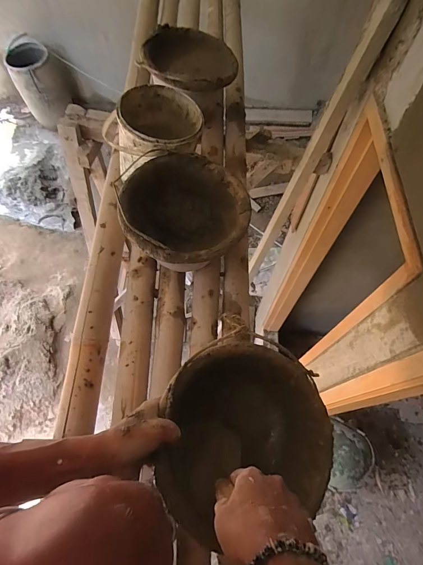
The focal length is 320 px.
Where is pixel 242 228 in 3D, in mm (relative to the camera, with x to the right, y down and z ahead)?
(61, -105, 619)

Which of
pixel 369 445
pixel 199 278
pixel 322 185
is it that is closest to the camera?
pixel 199 278

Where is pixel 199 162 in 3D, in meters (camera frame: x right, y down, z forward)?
(-0.026, -0.261, 0.686)

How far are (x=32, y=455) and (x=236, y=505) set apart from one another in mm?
240

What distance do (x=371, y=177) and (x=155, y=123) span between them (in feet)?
2.254

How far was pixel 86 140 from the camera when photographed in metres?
1.124

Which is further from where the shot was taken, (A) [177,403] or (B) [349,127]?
(B) [349,127]

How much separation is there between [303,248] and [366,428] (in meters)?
1.789

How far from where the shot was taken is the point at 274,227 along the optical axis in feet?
4.326

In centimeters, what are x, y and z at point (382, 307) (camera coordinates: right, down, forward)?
(36.2, 5.3, 66.6)

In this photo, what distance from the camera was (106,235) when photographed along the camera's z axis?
0.787 m

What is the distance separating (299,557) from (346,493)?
2.632m

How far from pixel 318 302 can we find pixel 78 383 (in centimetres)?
213.0

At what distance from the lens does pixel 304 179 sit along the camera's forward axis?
1089 mm

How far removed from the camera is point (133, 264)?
0.735 metres

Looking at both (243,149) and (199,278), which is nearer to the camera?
(199,278)

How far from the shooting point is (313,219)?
1.266m

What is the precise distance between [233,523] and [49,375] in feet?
8.862

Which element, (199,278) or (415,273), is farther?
(199,278)

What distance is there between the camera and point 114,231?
780mm

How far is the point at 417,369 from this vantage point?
543 millimetres

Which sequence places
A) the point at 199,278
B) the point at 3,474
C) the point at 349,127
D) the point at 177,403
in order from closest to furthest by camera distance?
the point at 3,474, the point at 177,403, the point at 199,278, the point at 349,127

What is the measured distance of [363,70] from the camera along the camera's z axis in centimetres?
79.7
